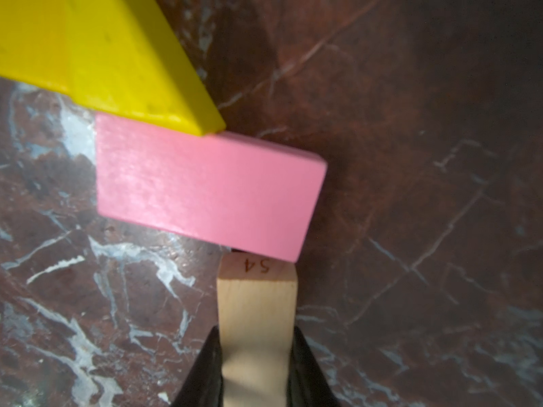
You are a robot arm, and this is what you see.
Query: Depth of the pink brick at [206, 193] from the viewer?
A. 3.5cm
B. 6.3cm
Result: B.
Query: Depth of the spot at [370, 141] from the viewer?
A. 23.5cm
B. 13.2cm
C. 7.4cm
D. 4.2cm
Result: C.
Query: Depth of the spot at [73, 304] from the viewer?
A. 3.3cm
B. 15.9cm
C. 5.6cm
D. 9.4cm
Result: D.
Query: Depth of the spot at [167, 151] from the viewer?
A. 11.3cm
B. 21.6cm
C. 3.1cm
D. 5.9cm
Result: D.
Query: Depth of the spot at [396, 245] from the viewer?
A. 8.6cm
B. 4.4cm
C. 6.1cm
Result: A.
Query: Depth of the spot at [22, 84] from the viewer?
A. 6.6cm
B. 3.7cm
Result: A.
